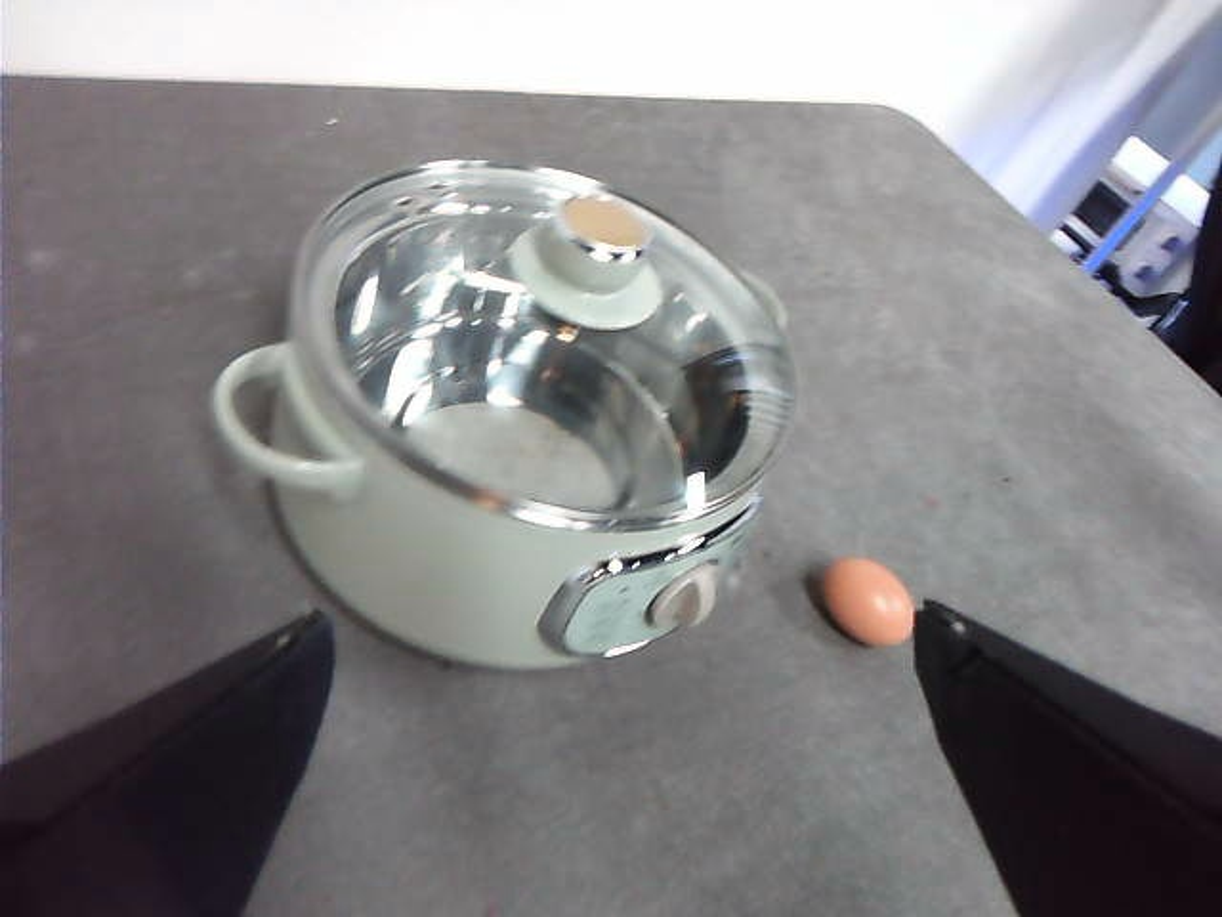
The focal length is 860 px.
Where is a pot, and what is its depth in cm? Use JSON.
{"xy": [537, 392], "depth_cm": 52.9}
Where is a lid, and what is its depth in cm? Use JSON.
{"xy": [548, 352], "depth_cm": 51.2}
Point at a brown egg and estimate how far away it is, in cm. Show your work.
Location: (867, 600)
Endpoints: (842, 628), (894, 575)
Size in pixels = √((894 − 842)² + (628 − 575)²) = 74 px
Actual size ≈ 4.5 cm
Depth = focal length × actual size ÷ size in pixels = 860 × 4.5 ÷ 74 = 52.3 cm
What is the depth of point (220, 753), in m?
0.100
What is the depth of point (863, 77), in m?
1.060
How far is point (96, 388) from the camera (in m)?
0.470
